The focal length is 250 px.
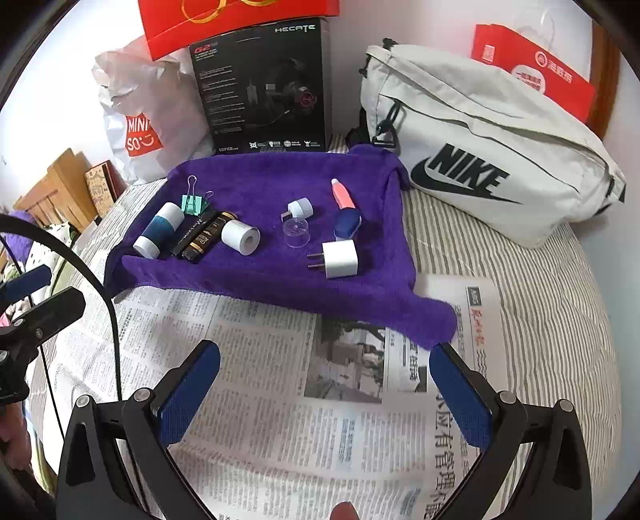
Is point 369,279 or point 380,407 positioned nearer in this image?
point 380,407

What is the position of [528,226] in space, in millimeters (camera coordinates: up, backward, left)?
(57, -221, -249)

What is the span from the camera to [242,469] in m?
0.131

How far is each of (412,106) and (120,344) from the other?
432 millimetres

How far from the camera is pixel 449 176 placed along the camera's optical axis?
0.250m

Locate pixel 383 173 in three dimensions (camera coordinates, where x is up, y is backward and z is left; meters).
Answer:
(0.126, -0.287, -0.073)

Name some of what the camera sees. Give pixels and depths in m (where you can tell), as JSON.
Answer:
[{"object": "smooth white plastic charger", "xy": [340, 259], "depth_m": 0.210}, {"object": "clear glossy plastic cap", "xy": [296, 235]}]

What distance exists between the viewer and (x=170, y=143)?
0.317 metres

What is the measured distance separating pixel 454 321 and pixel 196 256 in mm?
261

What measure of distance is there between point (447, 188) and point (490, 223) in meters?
0.074

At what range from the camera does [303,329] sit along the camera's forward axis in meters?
0.206

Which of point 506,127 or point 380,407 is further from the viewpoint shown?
point 506,127

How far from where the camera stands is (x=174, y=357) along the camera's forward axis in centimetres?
18.9

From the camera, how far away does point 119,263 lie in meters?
0.213

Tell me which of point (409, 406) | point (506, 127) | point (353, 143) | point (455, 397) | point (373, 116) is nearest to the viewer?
point (455, 397)

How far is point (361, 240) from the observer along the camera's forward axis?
0.835 ft

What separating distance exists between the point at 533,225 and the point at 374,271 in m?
0.215

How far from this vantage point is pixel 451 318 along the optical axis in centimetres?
17.3
